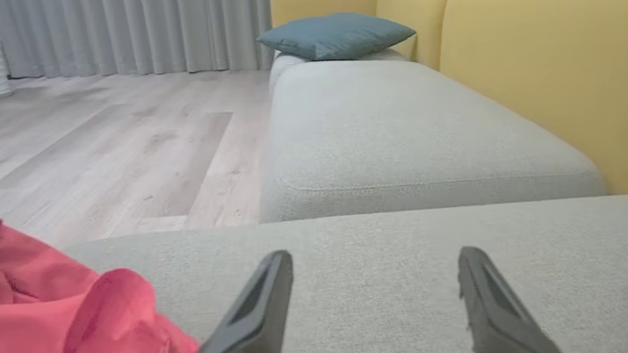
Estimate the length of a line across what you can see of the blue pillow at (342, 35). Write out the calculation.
Actual size ≈ 64.9 cm
Opposite edges: (257, 38), (413, 33)
Size in the image = √((413 - 257)² + (38 - 33)²) = 156 px
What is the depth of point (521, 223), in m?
0.43
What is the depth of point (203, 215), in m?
1.25
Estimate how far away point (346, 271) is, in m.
0.35
